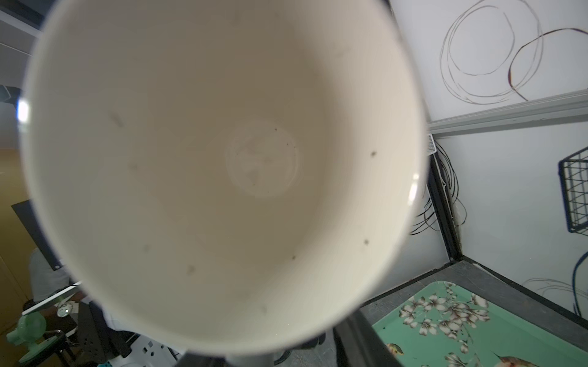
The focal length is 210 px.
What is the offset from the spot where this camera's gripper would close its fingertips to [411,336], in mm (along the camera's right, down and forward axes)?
(307, 305, 410)

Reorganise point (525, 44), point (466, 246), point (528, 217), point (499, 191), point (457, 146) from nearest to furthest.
1. point (525, 44)
2. point (528, 217)
3. point (499, 191)
4. point (457, 146)
5. point (466, 246)

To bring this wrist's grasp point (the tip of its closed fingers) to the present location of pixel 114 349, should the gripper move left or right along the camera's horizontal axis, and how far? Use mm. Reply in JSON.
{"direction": "left", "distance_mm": 269}

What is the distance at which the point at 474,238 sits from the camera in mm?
645

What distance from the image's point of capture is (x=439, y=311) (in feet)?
1.744

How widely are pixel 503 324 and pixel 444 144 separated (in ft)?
1.453

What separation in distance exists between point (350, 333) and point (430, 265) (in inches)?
33.12

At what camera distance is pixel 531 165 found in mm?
440

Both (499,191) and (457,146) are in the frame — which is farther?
(457,146)

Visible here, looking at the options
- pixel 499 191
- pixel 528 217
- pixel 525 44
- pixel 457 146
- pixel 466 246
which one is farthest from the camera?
pixel 466 246

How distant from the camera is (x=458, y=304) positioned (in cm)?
52.6

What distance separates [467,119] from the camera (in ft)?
1.563

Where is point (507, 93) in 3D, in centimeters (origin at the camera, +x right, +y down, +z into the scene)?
(45.2, -17.1, 42.1)

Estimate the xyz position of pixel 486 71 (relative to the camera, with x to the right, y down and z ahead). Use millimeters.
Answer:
(430, -224, 444)

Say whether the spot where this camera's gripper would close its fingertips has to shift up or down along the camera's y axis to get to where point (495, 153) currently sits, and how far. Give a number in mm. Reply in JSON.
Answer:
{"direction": "up", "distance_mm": 116}

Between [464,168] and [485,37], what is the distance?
323 mm

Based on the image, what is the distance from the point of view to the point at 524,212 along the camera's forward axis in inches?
19.27

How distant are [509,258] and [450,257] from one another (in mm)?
172

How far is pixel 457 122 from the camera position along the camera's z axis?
1.649 feet

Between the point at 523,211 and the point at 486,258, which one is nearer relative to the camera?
the point at 523,211

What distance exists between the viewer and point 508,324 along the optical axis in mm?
447

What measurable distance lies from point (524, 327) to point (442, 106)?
1.673 ft

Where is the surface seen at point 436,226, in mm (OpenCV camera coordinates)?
(521, 144, 716)

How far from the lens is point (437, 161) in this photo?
66.7 cm

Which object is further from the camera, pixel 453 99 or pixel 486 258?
pixel 486 258

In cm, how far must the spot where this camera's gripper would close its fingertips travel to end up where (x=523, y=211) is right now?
68.7

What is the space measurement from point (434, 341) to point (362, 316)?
592mm
